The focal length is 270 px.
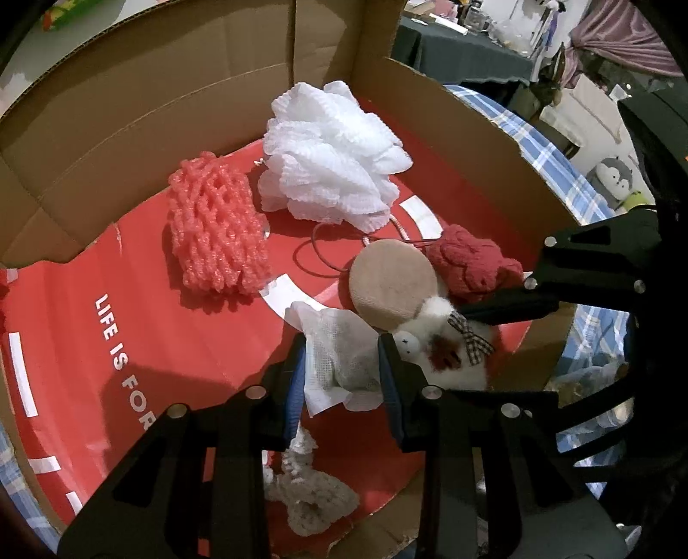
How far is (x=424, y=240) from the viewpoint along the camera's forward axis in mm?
173

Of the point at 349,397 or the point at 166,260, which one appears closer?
the point at 349,397

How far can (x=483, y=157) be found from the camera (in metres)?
0.156

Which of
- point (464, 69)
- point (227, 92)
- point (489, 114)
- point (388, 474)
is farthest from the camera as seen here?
point (464, 69)

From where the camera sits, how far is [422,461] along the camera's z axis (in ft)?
0.361

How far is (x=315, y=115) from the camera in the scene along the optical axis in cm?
12.4

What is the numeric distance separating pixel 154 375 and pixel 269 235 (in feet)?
0.368

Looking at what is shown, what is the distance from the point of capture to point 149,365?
11.7 centimetres

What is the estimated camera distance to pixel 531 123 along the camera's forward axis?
1.593 m

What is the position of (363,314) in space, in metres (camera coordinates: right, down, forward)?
(0.012, 0.022, 0.141)

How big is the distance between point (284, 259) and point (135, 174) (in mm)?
130

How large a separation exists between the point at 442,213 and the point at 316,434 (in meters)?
0.173

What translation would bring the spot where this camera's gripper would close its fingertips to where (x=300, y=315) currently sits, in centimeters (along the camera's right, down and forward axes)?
(-2.1, -1.4, 0.3)

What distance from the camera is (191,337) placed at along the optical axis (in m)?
0.128

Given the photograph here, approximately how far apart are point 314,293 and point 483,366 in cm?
10.5

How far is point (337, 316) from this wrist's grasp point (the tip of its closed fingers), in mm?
15

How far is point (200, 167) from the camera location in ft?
0.355

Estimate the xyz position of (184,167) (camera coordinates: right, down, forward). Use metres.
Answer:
(-0.078, -0.053, 0.107)

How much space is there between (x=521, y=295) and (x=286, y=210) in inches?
5.91

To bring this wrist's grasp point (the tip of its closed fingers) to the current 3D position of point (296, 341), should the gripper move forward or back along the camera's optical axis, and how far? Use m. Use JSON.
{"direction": "back", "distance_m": 0.020}

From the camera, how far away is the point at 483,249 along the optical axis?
0.144 meters

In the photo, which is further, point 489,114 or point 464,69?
point 464,69

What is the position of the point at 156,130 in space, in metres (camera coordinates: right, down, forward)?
(-0.123, -0.095, 0.124)

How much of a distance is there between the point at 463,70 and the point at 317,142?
0.901 meters

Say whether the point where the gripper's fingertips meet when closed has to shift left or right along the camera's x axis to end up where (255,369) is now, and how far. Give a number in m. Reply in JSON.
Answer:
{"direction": "left", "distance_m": 0.045}

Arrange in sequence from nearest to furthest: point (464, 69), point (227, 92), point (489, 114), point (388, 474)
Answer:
point (388, 474)
point (227, 92)
point (489, 114)
point (464, 69)
